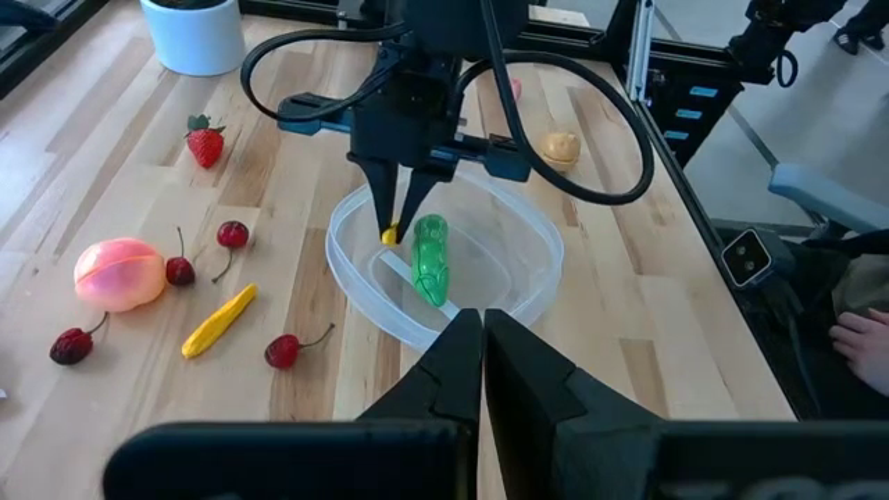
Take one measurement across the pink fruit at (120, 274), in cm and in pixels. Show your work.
Real size ≈ 5.2 cm
Opposite edges: (120, 238), (120, 311)
Apparent size = 311 - 238 = 73 px
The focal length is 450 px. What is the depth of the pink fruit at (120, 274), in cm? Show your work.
Depth = focal length × real size / apparent size = 450 × 5.2 / 73 = 32.1 cm
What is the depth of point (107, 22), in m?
0.57
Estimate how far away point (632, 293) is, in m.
0.41
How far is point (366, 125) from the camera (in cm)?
28.9
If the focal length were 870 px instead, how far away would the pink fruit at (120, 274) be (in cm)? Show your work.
Depth = focal length × real size / apparent size = 870 × 5.2 / 73 = 62.0 cm
